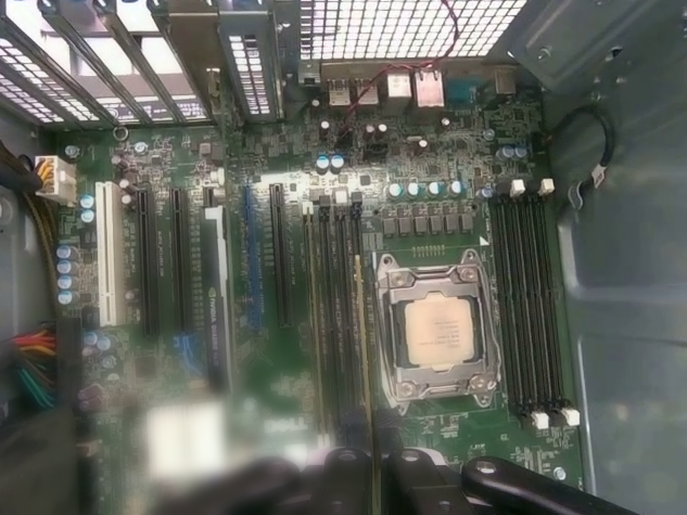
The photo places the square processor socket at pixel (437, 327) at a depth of 27 cm.
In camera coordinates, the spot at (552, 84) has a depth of 25 cm.
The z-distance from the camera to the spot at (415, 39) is 24 cm.
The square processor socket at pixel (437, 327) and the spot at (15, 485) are 23 cm apart.
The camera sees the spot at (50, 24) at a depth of 18 cm.
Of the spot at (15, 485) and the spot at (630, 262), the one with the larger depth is the spot at (630, 262).
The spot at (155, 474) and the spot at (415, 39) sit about 29 cm from each other.
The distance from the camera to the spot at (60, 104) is 24 cm.
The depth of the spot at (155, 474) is 25 cm.
